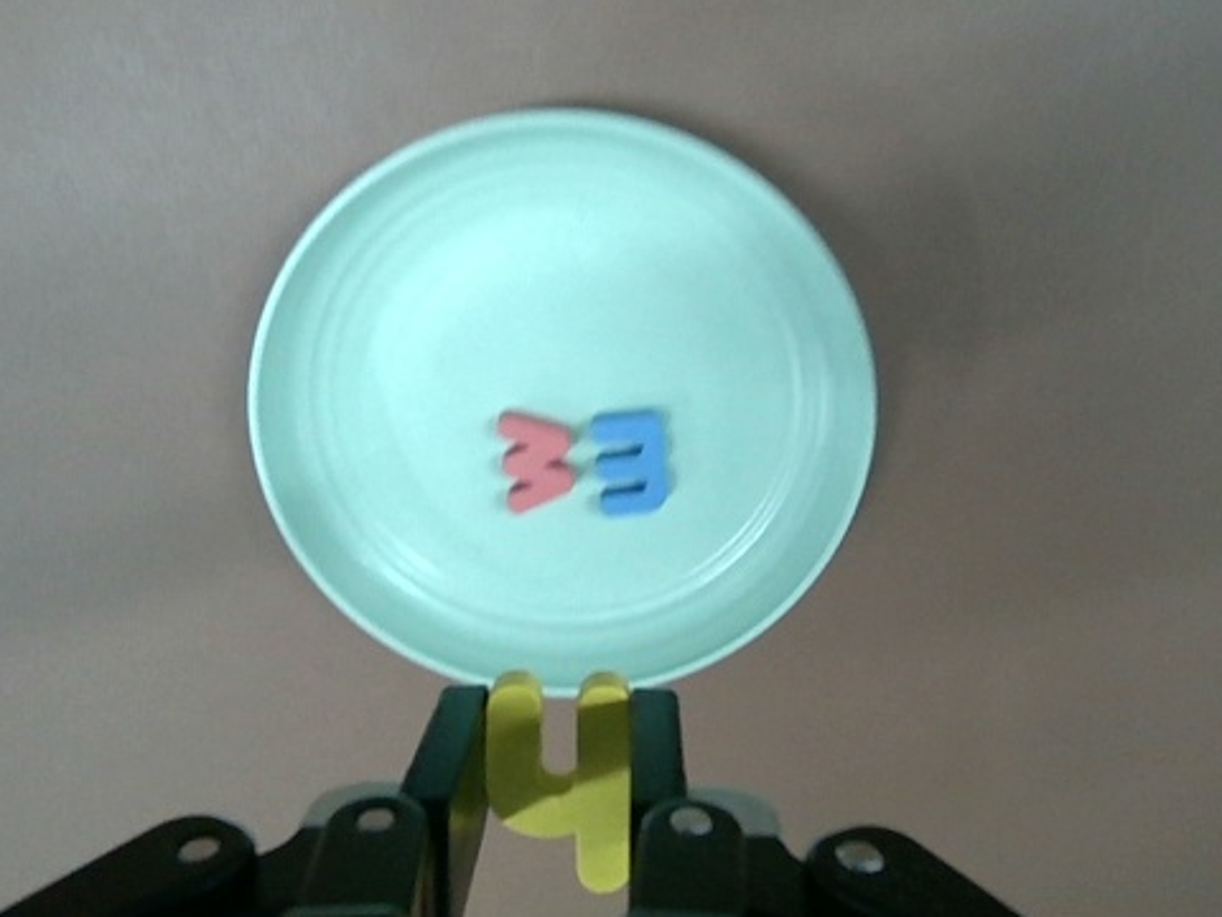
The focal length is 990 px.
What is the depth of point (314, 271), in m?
0.304
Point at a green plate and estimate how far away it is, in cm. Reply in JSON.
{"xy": [568, 271], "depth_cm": 31.9}
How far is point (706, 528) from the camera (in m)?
0.351
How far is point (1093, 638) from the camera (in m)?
0.377
